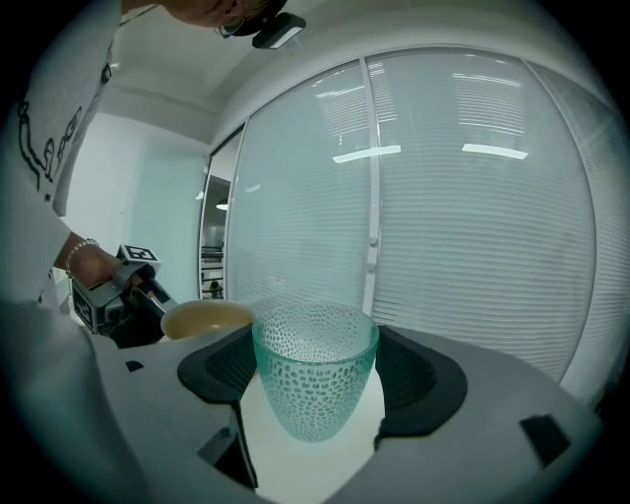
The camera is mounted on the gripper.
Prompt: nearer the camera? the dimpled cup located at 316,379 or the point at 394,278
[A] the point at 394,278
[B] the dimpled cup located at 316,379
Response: B

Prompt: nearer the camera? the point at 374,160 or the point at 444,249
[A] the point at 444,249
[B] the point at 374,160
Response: A

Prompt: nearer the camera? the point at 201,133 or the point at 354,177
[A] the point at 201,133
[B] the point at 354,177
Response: B

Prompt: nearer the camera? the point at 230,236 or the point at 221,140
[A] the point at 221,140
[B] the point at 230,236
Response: B

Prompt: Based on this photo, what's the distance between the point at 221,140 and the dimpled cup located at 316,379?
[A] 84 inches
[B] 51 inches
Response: A

